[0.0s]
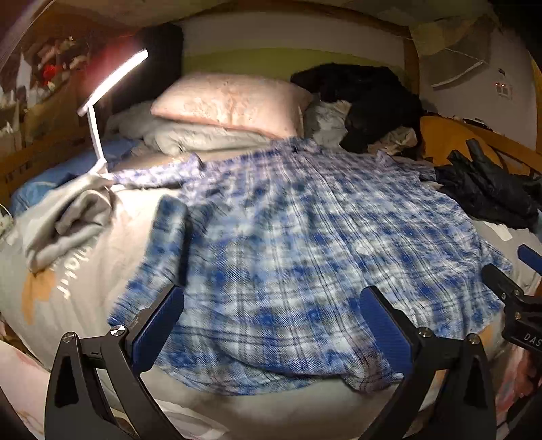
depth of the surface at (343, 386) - 134mm
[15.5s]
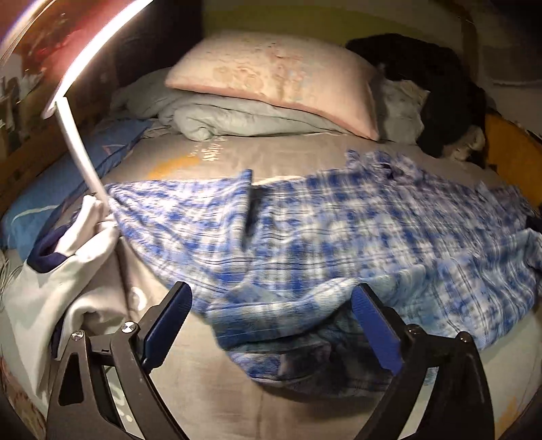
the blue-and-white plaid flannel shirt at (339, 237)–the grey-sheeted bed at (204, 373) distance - 233mm
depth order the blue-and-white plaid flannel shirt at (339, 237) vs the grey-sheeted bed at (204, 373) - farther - the blue-and-white plaid flannel shirt
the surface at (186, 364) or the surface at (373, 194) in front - the surface at (186, 364)
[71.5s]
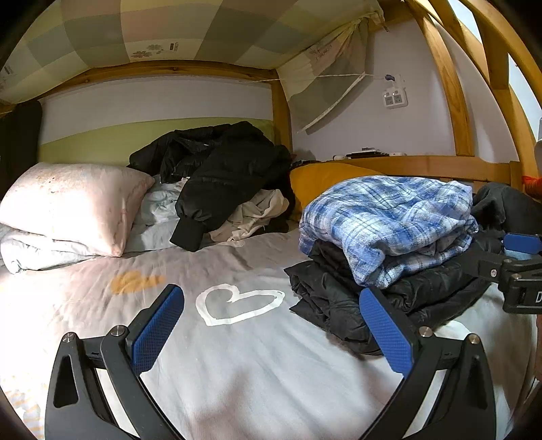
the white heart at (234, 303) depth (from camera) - 294mm
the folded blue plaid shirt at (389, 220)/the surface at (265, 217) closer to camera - the folded blue plaid shirt at (389, 220)
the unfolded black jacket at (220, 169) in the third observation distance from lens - 671mm
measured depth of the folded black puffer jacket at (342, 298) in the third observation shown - 167mm
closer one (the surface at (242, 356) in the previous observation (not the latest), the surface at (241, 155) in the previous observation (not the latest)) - the surface at (242, 356) in the previous observation (not the latest)
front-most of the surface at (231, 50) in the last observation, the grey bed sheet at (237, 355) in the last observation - the grey bed sheet at (237, 355) in the last observation
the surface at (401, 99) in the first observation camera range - 727mm
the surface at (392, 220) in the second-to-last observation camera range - 291mm
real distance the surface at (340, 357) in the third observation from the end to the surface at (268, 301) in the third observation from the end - 91mm
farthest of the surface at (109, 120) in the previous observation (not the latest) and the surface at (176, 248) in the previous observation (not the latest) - the surface at (109, 120) in the previous observation (not the latest)
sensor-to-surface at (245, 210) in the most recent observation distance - 690mm
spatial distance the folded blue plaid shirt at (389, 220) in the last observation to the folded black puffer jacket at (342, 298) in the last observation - 85mm
